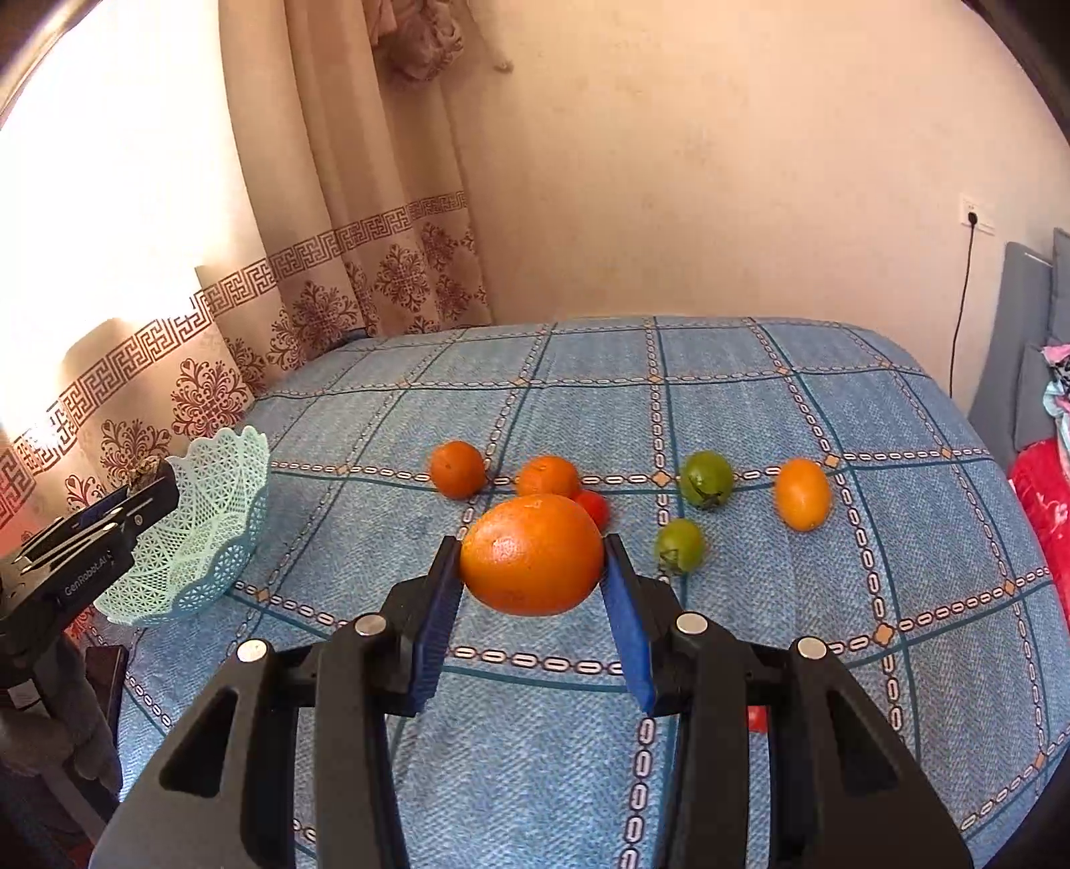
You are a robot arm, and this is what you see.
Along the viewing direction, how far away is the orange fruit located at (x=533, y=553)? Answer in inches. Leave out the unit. 3.8
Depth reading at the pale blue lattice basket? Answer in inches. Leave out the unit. 10.1
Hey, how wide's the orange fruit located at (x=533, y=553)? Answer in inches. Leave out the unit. 1.5
